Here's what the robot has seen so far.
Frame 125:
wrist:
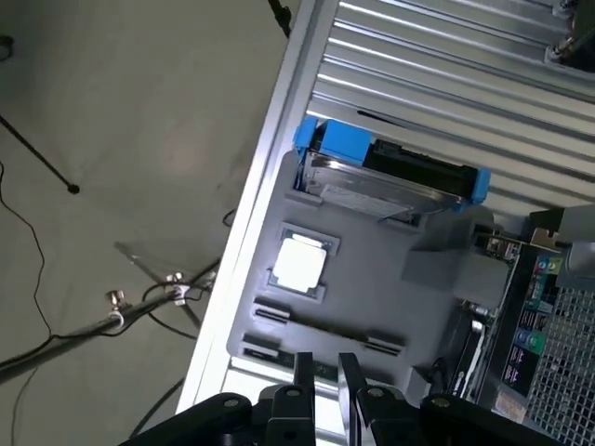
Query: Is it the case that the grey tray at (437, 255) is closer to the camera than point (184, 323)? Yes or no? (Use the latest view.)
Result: Yes
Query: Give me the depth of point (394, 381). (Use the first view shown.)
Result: 349 millimetres
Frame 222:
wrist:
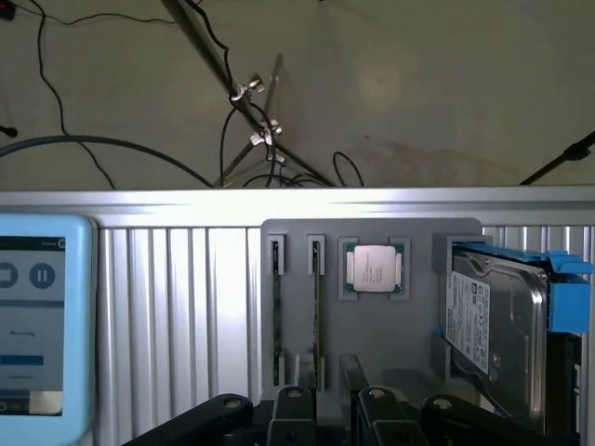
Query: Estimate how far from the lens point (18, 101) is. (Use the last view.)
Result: 1236 millimetres
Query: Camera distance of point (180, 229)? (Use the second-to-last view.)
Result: 1224 millimetres
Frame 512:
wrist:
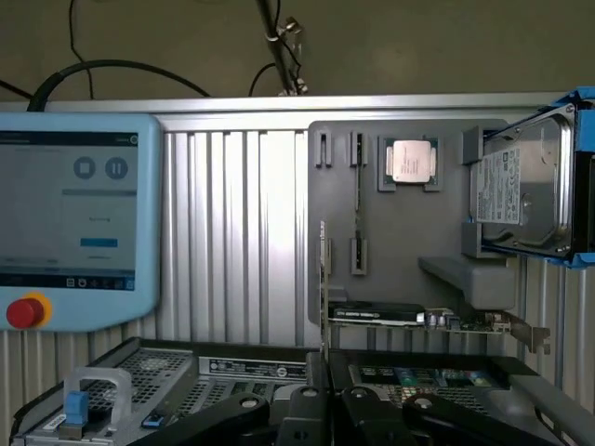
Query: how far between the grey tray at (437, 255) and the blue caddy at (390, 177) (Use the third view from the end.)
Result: 98 millimetres
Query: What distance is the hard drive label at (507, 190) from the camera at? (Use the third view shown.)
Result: 301 millimetres
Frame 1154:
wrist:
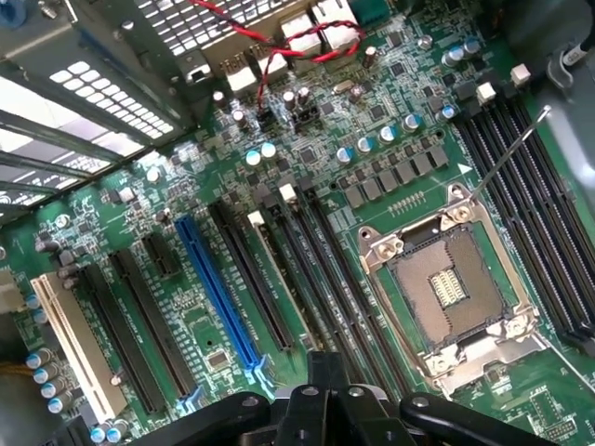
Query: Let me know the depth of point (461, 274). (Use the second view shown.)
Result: 289 millimetres
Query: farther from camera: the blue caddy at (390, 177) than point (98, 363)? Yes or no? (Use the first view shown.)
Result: No
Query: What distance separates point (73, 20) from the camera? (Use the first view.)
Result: 1268 millimetres
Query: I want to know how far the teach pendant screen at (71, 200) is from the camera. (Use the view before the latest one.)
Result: 380 millimetres
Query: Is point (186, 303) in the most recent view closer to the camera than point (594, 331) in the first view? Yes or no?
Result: Yes
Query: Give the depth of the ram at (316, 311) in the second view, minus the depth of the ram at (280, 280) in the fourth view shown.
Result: 129 millimetres
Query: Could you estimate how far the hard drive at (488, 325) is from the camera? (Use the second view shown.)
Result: 246 millimetres
